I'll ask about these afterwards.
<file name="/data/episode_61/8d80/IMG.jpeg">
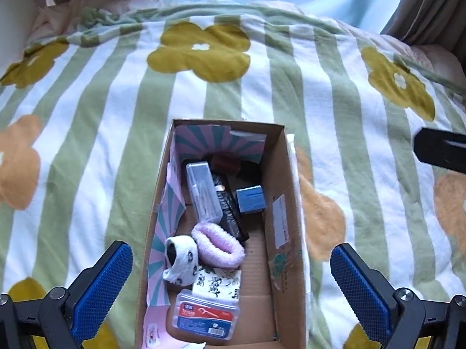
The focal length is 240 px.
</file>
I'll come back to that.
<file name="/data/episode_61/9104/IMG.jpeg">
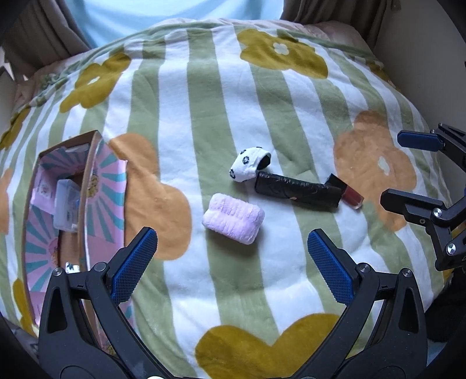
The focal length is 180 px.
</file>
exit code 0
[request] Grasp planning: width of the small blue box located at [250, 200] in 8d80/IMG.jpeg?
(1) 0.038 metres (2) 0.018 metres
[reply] 1
